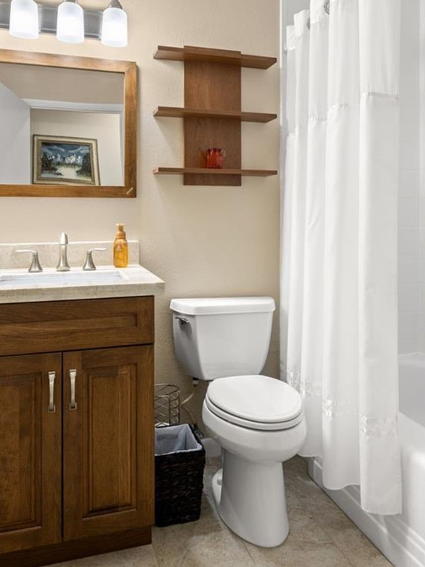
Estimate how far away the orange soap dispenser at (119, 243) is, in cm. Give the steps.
Endpoints: (120, 223), (120, 268)
Real span ~ 19.4 cm
Span in the image = 268 - 223 = 45 px
Focal length ~ 520 px
Depth = focal length * real span / span in the image = 520 * 19.4 / 45 = 224.2 cm
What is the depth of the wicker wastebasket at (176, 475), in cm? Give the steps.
Endpoints: (180, 424), (180, 524)
Real span ~ 36.9 cm
Span in the image = 524 - 424 = 100 px
Depth = focal length * real span / span in the image = 520 * 36.9 / 100 = 191.9 cm
